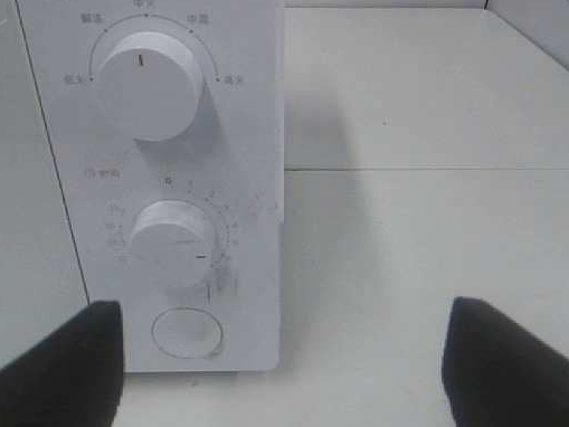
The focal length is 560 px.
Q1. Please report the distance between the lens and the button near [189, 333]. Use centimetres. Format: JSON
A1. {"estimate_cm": 29}

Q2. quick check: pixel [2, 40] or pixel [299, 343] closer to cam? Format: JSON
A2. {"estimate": "pixel [2, 40]"}

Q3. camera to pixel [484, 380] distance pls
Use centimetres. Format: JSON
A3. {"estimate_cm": 10}

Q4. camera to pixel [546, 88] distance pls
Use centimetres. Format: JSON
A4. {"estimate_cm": 72}

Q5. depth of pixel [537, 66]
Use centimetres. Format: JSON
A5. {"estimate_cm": 80}

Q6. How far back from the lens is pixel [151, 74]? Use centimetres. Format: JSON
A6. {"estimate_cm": 20}

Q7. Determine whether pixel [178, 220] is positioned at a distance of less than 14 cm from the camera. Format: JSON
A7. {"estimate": false}

